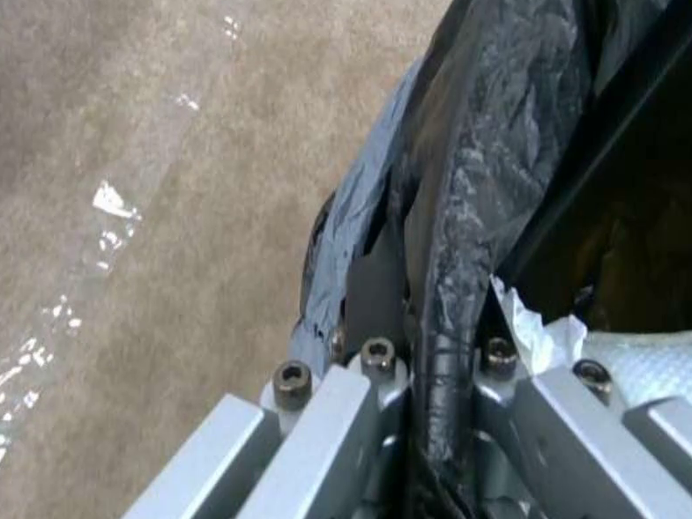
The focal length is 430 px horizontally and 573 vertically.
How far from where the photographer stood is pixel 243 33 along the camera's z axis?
591 millimetres

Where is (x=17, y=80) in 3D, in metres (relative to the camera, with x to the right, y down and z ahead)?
(-0.359, -0.147, 0.486)

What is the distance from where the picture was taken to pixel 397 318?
10.5 cm

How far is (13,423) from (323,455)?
432 millimetres

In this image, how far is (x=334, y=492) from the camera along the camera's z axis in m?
0.072

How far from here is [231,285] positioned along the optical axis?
476 mm

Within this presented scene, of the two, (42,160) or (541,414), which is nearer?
(541,414)

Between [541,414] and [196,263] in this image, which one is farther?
[196,263]

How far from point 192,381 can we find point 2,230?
0.213 metres

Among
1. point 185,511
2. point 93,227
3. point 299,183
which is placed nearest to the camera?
point 185,511

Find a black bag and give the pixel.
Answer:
(513,111)

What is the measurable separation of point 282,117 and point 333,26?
0.157m

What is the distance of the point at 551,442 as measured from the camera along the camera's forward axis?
7.6 cm

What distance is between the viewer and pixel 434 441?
8.7cm

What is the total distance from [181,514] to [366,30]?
0.663m

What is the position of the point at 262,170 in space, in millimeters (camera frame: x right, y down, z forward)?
(-101, -81, 531)

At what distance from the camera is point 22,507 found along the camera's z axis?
0.371 meters

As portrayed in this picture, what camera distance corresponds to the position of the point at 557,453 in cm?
7.4
